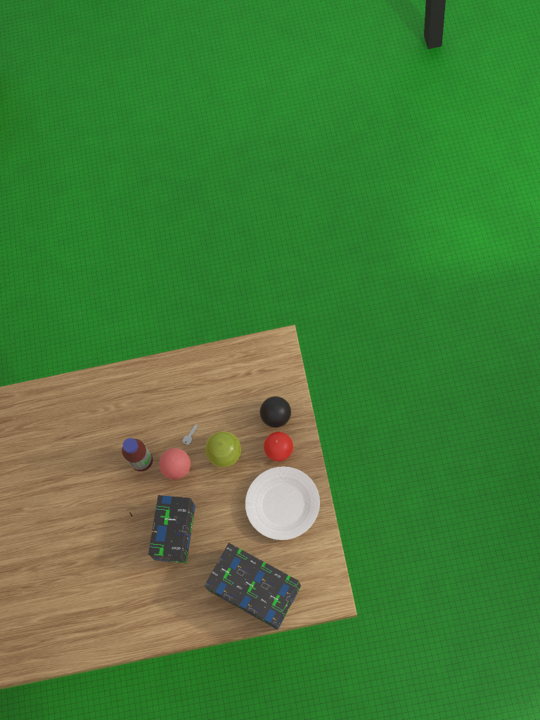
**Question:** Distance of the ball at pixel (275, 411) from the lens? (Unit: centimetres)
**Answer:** Approximately 212 cm

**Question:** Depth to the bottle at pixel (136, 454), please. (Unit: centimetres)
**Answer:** Approximately 209 cm

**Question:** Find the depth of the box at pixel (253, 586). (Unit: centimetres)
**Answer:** Approximately 199 cm

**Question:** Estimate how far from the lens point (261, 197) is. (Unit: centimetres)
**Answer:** Approximately 318 cm

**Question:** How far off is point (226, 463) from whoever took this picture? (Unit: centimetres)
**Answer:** Approximately 211 cm

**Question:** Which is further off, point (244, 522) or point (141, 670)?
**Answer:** Point (141, 670)

